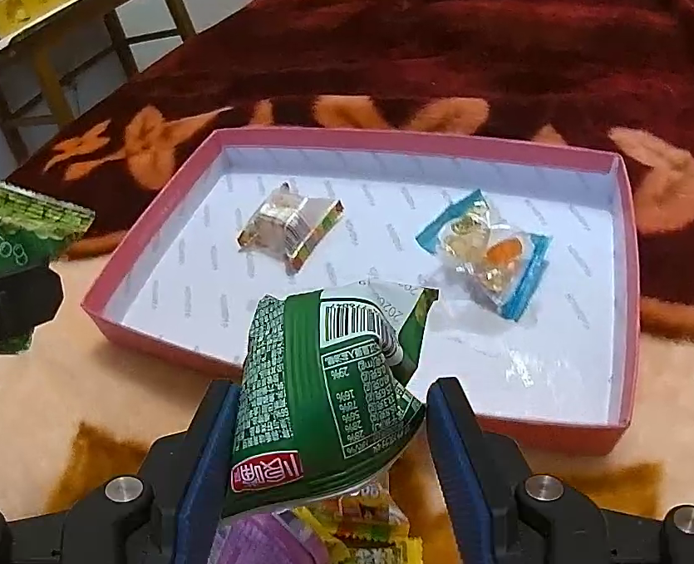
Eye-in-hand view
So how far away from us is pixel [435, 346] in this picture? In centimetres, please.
24.4 centimetres
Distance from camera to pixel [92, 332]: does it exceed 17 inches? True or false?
false
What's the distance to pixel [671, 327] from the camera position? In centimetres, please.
22.3 centimetres
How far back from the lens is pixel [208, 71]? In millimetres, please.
569 millimetres
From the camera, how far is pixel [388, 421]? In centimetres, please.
10.8 centimetres
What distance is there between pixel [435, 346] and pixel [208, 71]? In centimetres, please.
48.2 centimetres
